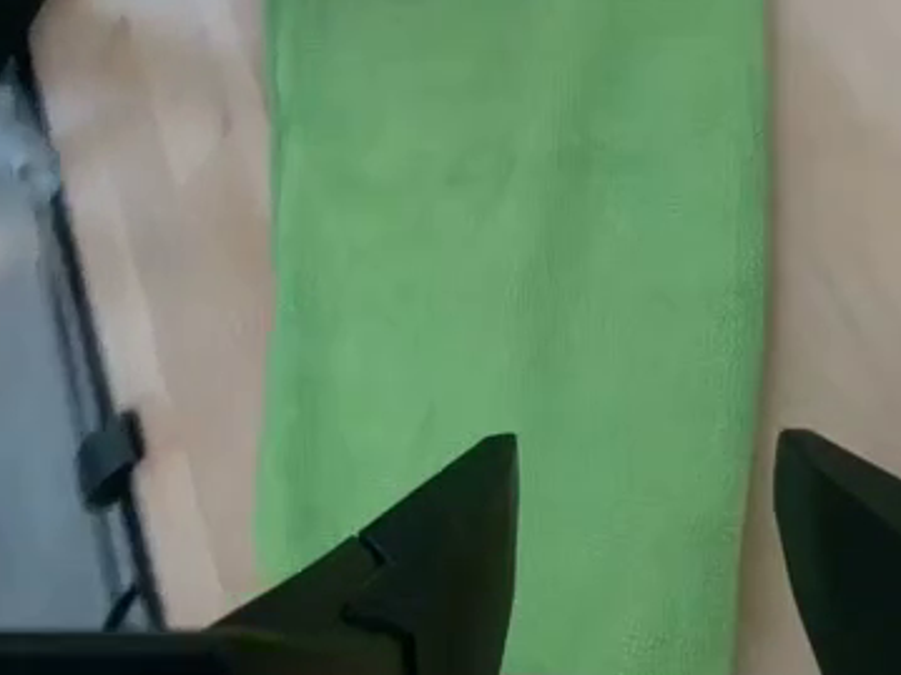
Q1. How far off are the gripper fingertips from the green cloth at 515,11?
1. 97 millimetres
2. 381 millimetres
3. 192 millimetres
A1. 3

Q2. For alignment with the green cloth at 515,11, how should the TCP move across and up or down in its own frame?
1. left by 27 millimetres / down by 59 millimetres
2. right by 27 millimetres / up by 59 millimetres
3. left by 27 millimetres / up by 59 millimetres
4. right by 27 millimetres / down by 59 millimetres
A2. 3

